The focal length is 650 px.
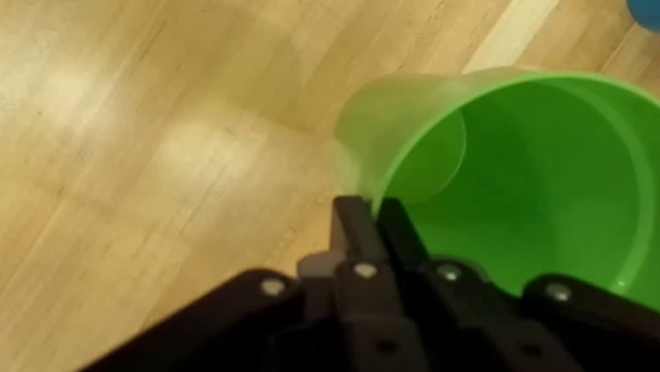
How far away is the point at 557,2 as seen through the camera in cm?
42.0

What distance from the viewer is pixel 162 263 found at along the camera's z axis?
389 mm

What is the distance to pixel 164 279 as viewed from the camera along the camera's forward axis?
392mm

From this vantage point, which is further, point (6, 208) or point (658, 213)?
point (6, 208)

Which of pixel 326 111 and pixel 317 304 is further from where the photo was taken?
pixel 326 111

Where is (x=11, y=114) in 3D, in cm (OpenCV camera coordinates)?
(-17.9, -4.0, 34.6)

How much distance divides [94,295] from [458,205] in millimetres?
225

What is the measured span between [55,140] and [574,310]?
0.31m

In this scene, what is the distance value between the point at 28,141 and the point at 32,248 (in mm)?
64

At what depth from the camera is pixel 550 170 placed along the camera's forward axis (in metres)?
0.24

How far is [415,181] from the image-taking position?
317mm

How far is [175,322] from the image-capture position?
10.5cm

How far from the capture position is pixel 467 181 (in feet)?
0.99

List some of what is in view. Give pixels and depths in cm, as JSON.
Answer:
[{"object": "green cup", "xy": [583, 185], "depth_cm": 22.5}]

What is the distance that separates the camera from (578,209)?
0.23 meters

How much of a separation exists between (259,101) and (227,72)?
0.03 m

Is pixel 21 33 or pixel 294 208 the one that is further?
pixel 294 208

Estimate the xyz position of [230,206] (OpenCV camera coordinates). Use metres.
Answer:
(-0.061, 0.012, 0.393)
